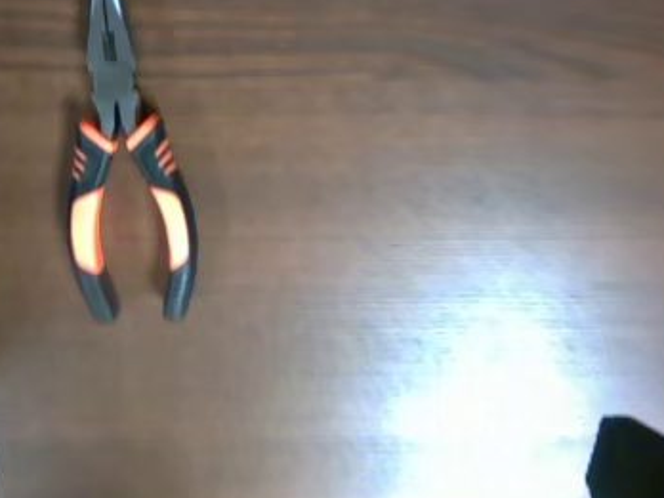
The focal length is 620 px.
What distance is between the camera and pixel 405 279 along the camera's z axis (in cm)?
30.3

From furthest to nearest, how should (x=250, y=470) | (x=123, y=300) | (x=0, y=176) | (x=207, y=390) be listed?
(x=250, y=470) → (x=207, y=390) → (x=123, y=300) → (x=0, y=176)

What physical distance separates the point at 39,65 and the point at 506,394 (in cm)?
27.6

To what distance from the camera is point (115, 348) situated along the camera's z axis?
0.296 meters

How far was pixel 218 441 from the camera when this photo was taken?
32.3 centimetres

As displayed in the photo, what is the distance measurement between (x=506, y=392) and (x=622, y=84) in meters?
0.162

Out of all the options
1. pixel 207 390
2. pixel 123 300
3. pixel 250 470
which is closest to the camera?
pixel 123 300

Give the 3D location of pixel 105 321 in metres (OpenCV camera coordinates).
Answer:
(-0.108, 0.035, 0.290)

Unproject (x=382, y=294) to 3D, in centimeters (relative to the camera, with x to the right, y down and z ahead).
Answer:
(2.4, 2.2, 30.4)

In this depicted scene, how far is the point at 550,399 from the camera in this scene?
1.114 ft

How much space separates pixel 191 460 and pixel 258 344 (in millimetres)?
77

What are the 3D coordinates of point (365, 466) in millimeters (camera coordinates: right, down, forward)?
(17, 117, 341)

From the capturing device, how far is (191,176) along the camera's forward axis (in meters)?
0.270

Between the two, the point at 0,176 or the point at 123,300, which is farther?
the point at 123,300

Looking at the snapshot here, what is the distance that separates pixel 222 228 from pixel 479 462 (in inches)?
7.63

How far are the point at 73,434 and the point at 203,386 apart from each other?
0.235 feet

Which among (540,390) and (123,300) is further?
(540,390)

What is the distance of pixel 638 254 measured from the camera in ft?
1.031

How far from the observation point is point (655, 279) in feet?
1.052

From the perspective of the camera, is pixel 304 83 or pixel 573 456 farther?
pixel 573 456

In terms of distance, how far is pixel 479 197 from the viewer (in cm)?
29.2

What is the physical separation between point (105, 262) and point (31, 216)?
3.8 cm

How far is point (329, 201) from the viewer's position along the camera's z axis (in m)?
0.283
